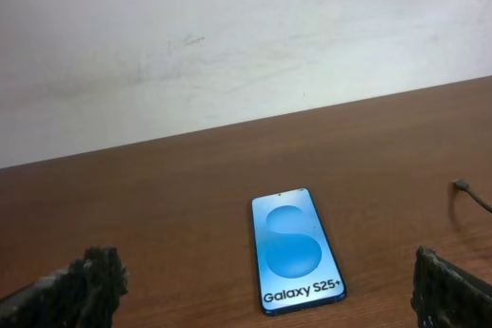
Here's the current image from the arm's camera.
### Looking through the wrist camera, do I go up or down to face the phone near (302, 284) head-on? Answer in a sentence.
In the camera picture, the vertical way to aim at the phone is down.

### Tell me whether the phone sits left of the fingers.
nope

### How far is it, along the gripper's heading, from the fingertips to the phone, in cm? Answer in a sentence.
Looking down the gripper's axis, the fingertips are behind the phone by 12.5 cm.

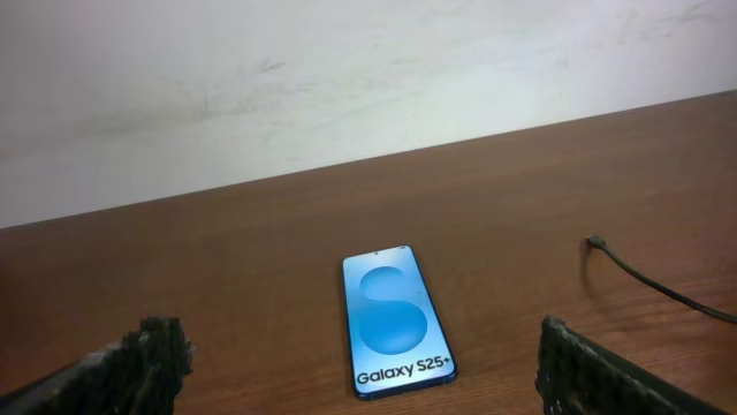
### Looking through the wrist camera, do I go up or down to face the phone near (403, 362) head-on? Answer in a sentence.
In the camera picture, the vertical way to aim at the phone is down.

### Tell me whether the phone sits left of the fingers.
nope

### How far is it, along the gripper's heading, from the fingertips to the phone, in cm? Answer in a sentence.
Looking down the gripper's axis, the fingertips are behind the phone by 12.6 cm.

